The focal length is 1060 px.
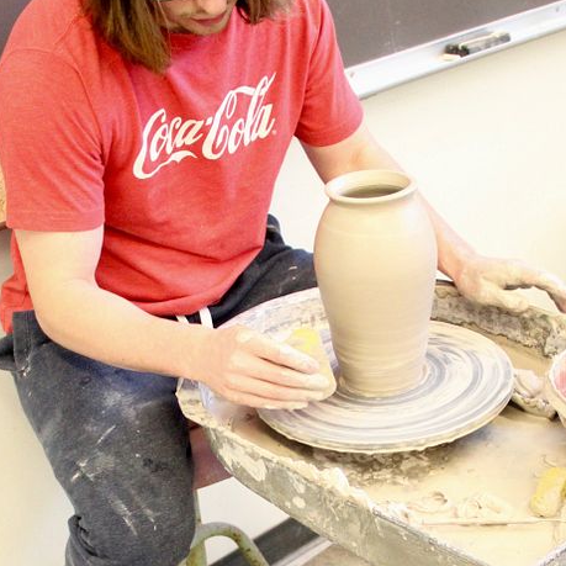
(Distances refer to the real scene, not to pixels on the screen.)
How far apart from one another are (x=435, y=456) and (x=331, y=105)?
59cm

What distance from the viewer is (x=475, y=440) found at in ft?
3.88

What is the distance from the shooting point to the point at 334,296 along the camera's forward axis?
3.87 ft

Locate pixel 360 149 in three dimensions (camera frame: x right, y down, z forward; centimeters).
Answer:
(12, -20, 159)

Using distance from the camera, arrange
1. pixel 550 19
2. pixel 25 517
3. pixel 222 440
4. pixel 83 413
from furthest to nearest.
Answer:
pixel 550 19, pixel 25 517, pixel 83 413, pixel 222 440

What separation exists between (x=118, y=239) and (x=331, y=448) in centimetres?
46

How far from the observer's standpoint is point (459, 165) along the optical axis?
2.17 meters

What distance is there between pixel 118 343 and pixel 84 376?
15 cm

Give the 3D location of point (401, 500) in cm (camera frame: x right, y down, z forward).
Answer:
(12, 22, 109)

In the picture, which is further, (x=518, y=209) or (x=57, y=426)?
(x=518, y=209)

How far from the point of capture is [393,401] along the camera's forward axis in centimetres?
119

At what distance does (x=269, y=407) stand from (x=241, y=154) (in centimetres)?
45

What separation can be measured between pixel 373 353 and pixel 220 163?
37 cm

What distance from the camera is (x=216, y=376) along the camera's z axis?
111cm

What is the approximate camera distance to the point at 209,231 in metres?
1.45

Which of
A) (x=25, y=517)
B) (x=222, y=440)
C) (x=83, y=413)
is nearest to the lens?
(x=222, y=440)

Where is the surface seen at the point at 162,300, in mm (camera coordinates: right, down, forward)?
(-166, 24, 1451)

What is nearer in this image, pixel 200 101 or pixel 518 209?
pixel 200 101

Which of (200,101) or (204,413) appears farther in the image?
(200,101)

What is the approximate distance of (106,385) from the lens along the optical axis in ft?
4.37

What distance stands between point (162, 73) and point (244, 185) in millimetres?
230

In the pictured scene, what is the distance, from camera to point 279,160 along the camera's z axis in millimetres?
1495

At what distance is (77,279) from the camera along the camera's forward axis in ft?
4.11
